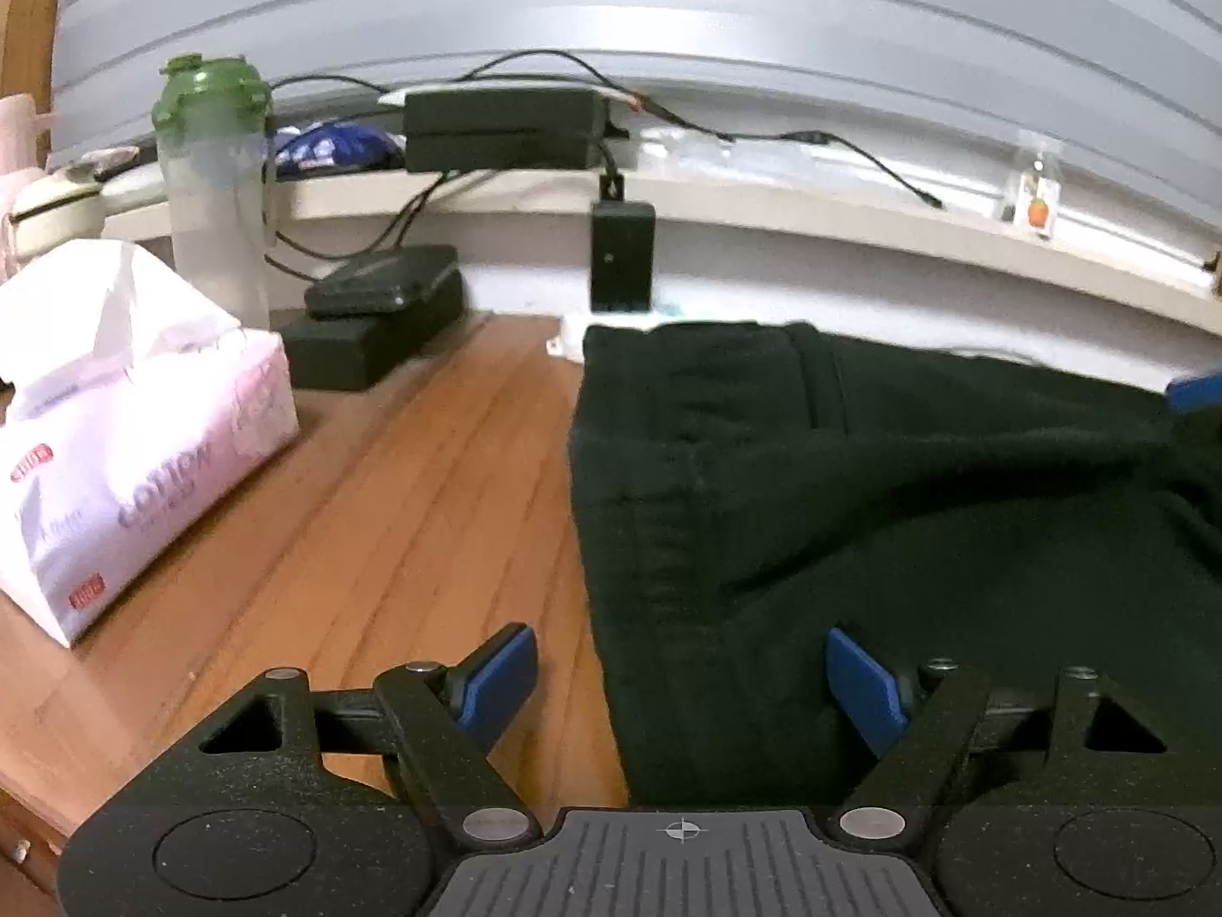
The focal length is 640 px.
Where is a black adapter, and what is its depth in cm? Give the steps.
Position in the image: (623, 254)
Endpoints: (590, 257), (654, 257)
Apparent size = 654 − 590 = 64 px
Physical size ≈ 3.9 cm
Distance from the camera = focal length × physical size ÷ apparent size = 640 × 3.9 ÷ 64 = 39.0 cm
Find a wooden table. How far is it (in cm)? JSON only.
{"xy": [396, 512], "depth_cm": 24.0}
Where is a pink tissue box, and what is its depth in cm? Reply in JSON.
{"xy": [130, 460], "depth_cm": 16.8}
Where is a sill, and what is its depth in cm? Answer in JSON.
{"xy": [841, 229], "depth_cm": 39.5}
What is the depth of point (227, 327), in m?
0.232
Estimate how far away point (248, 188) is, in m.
0.326
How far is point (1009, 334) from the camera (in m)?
0.471
